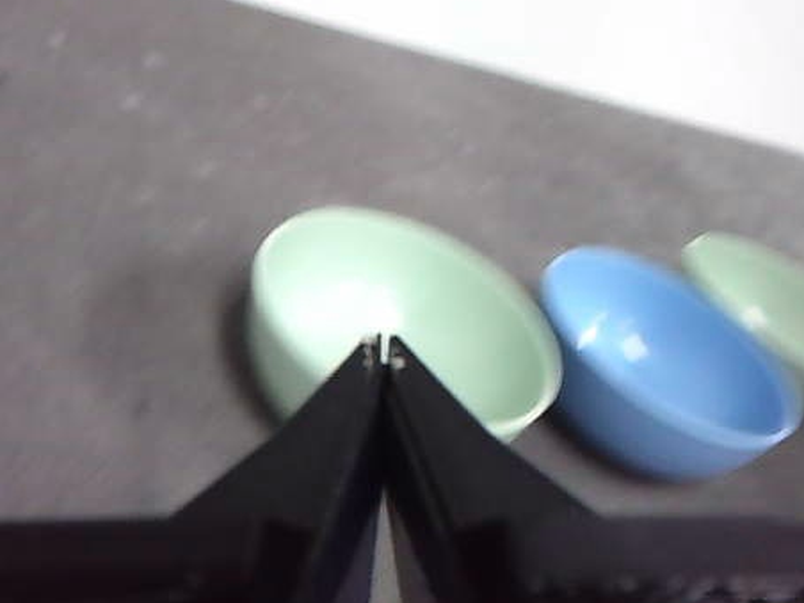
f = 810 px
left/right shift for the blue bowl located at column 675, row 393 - Right 160 millimeters
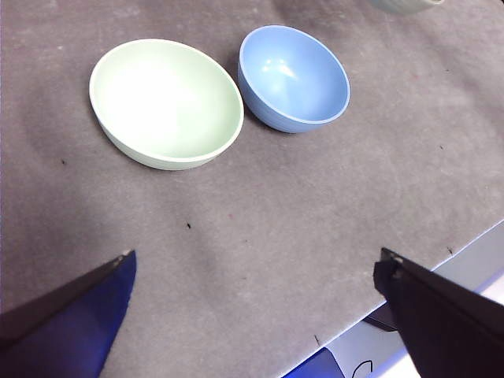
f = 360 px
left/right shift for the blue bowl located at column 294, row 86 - Right 47 millimeters
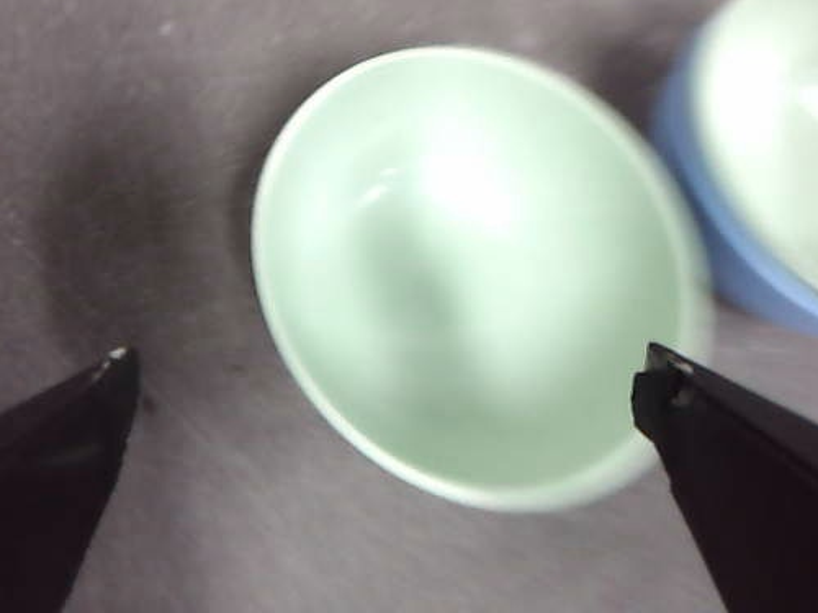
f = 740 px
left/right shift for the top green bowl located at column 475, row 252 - Right 30 millimeters
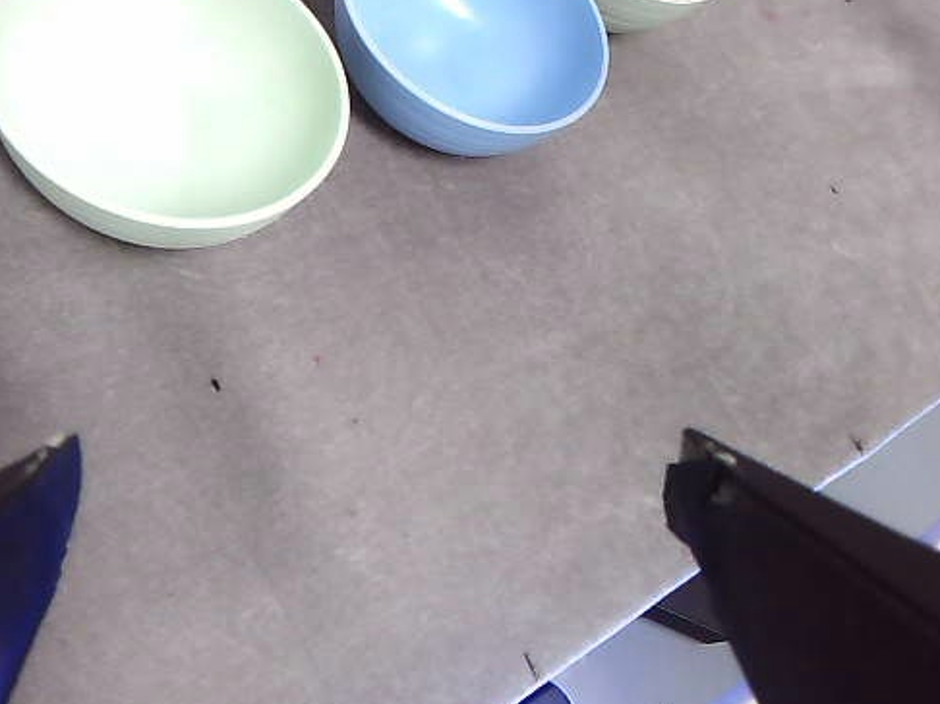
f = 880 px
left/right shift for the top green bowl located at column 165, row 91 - Left 93 millimeters
